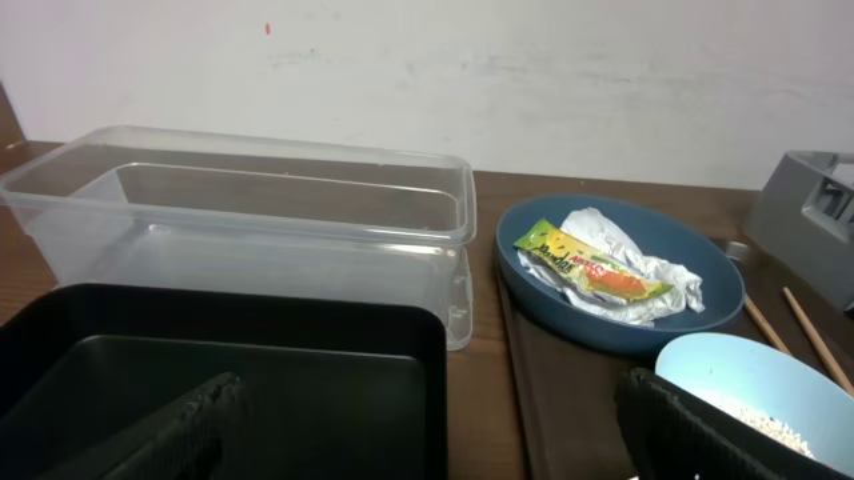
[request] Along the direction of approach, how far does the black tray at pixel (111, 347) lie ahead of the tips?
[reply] 16.8cm
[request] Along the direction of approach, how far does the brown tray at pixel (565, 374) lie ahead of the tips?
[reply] 16.9cm
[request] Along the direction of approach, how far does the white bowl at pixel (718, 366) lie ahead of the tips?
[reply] 15.2cm
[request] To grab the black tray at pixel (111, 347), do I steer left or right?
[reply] left
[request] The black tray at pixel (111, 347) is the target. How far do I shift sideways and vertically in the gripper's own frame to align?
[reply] 22.6cm left, then 12.9cm down
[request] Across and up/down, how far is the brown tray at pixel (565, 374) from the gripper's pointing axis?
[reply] 9.8cm right, then 15.3cm down
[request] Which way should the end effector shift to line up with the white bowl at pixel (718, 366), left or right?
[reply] right
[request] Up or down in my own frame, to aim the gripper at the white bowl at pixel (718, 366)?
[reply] down
